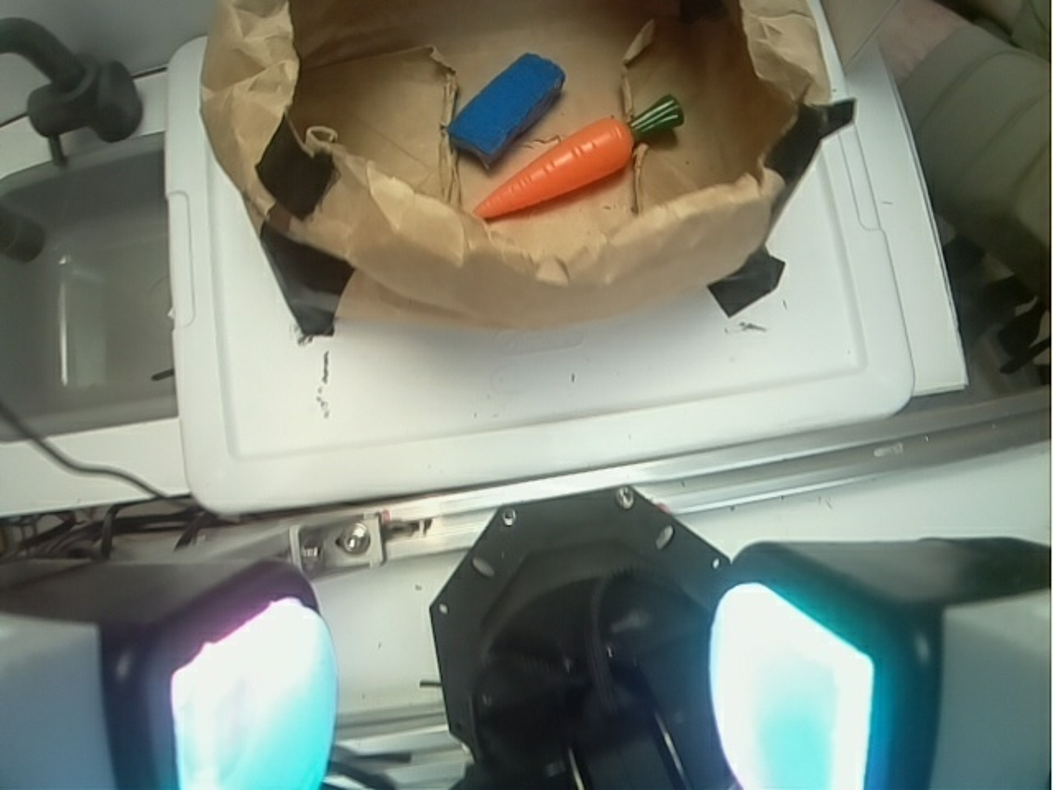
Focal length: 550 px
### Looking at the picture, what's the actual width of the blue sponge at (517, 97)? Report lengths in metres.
approx. 0.033 m

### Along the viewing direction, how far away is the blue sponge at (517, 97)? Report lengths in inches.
approx. 11.5 in

